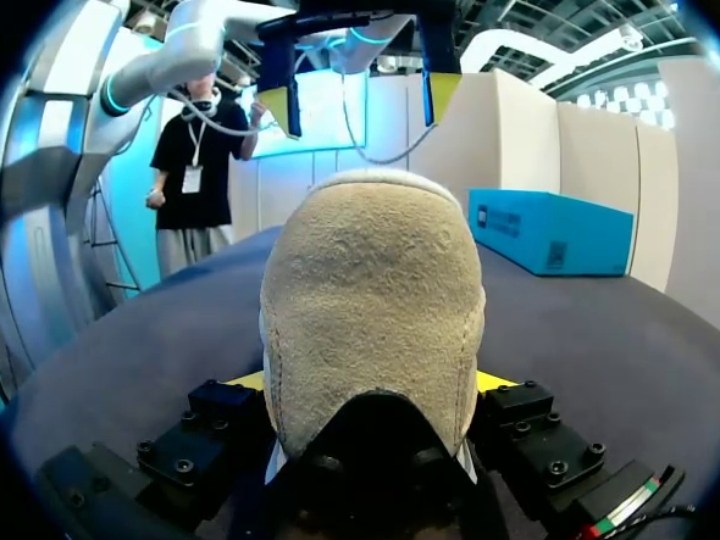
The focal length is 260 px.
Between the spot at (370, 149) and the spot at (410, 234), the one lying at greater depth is the spot at (370, 149).
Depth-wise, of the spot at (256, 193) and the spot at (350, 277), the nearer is the spot at (350, 277).
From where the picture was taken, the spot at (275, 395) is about 7.3 centimeters away.
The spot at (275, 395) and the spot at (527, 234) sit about 45.7 centimeters from each other.
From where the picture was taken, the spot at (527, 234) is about 38.0 centimeters away.
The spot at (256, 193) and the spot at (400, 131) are 122.4 centimeters apart.
